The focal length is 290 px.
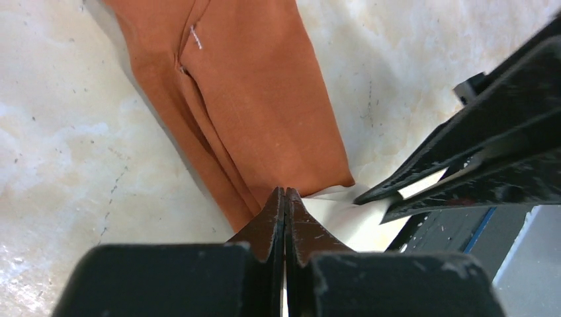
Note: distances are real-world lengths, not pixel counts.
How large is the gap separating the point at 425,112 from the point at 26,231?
258 mm

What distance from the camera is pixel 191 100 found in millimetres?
139

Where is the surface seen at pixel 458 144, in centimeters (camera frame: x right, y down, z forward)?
(7.8, -0.6, 12.7)

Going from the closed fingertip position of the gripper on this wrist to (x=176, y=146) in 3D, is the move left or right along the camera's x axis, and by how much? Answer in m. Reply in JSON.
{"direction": "left", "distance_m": 0.055}

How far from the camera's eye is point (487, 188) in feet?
0.40

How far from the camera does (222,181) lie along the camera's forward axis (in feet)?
0.49

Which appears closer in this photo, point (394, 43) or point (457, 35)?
point (394, 43)

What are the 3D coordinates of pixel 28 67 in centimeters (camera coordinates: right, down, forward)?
(-10.6, -3.8, 11.6)

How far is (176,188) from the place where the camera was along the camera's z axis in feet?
0.48

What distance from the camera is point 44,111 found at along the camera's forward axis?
0.12 metres

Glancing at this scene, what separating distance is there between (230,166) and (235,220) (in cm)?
3.0

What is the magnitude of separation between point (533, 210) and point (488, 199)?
270mm

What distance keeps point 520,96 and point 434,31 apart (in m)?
0.16

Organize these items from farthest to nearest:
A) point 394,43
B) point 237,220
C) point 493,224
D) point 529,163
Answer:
point 493,224 > point 394,43 > point 237,220 > point 529,163

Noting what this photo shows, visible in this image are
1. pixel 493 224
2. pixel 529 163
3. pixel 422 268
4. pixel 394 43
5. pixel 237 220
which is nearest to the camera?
pixel 422 268

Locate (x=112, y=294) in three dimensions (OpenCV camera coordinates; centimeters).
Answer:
(-1.9, 1.5, 3.1)

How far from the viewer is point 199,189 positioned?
0.494 ft

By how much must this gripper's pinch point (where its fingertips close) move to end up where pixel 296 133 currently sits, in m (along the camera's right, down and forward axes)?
(0.006, -0.034, 0.013)

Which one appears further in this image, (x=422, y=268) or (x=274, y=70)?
(x=274, y=70)

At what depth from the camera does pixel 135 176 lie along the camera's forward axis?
0.14m

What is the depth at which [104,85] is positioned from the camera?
0.13 m

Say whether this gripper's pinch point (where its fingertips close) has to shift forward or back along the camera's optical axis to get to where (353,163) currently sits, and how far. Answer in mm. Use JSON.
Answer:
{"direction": "forward", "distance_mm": 49}

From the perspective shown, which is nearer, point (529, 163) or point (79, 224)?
point (529, 163)

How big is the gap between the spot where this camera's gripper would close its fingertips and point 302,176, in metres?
0.02

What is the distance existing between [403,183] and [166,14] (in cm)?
14.5

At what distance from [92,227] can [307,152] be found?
0.11 meters

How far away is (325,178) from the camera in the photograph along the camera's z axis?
0.569 ft
